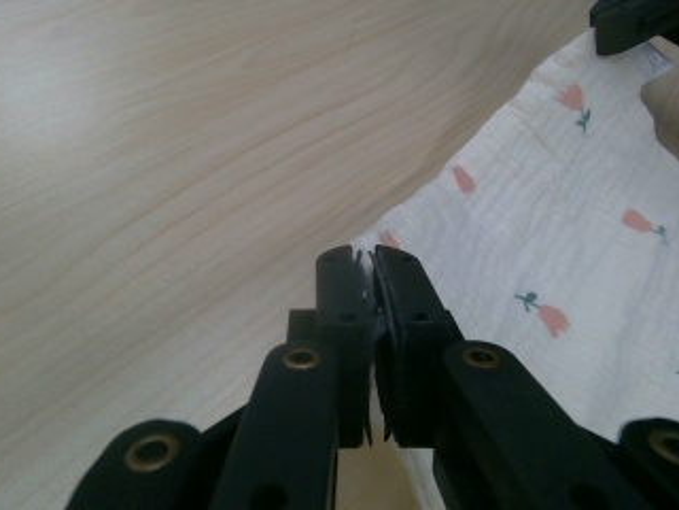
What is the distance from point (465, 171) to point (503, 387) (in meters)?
0.18

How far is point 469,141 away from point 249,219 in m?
0.12

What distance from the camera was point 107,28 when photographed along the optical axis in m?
0.24

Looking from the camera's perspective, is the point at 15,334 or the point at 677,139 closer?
the point at 15,334

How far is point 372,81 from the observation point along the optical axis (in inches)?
10.85

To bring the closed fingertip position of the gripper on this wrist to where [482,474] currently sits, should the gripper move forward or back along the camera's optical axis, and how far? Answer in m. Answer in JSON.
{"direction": "back", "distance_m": 0.051}

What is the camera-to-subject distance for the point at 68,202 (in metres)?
0.17

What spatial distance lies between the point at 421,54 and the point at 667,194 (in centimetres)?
17.1

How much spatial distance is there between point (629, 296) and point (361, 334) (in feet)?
0.64

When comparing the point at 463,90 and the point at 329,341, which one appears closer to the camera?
the point at 329,341

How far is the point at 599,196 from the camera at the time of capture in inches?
10.09

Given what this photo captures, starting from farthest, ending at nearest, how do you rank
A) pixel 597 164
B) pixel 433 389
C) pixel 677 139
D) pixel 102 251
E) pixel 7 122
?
pixel 677 139 → pixel 597 164 → pixel 7 122 → pixel 102 251 → pixel 433 389

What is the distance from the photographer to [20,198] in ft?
0.56

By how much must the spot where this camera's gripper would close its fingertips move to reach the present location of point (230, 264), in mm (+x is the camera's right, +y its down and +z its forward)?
(-47, -4, 64)

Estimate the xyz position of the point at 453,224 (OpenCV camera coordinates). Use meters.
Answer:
(0.050, -0.014, 0.206)

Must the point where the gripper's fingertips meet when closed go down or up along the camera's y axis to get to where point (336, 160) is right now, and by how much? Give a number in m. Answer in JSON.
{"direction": "up", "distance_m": 0.054}

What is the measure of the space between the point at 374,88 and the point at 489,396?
0.24m

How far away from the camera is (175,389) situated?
0.15 meters

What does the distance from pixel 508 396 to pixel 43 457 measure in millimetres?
129

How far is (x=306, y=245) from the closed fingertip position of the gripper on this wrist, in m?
0.08

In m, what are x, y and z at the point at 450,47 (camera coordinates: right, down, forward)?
(0.078, -0.145, 0.326)

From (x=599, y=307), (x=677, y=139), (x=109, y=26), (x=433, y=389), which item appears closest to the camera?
(x=433, y=389)

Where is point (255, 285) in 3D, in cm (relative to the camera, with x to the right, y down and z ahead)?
(-3.2, 1.2, 17.6)

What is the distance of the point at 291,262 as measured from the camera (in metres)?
0.19

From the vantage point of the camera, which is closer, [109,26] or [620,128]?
[109,26]

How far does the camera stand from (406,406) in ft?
0.26

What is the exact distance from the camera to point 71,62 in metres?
0.22
